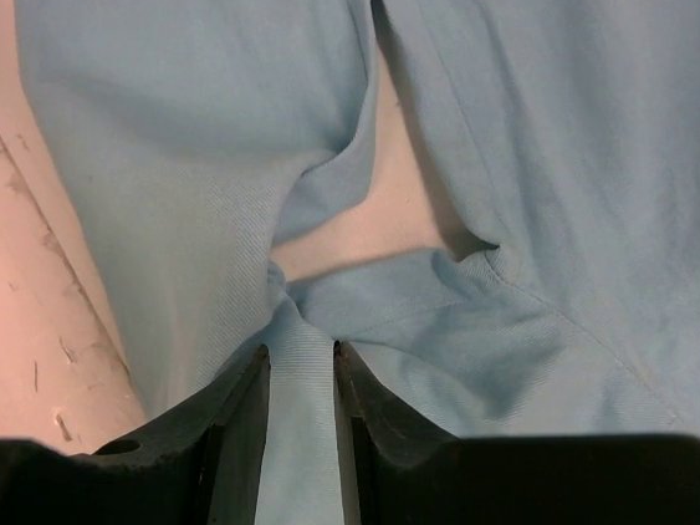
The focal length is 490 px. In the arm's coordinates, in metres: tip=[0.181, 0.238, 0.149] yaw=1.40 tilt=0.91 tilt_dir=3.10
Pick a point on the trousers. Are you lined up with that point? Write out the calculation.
Trousers: pixel (515, 174)
Where the gripper would land if it went straight down: (346, 329)
Gap right in the image ~ 0.087 m
Gap up in the image ~ 0.077 m
Image right, in the arm's axes = (cos(yaw), sin(yaw)) = (cos(1.40), sin(1.40)) = (0.170, 0.985)
Image up, in the arm's axes = (-sin(yaw), cos(yaw)) = (-0.985, 0.170)
Move = gap right * image right + gap up * image up = 0.087 * (0.170, 0.985) + 0.077 * (-0.985, 0.170) = (-0.061, 0.099) m
Target = tip + move = (0.181, 0.238) + (-0.061, 0.099) = (0.120, 0.337) m
Distance to move = sqrt((-0.061)**2 + 0.099**2) = 0.116 m
Lined up (within 0.02 m)? 0.116 >= 0.02, so no
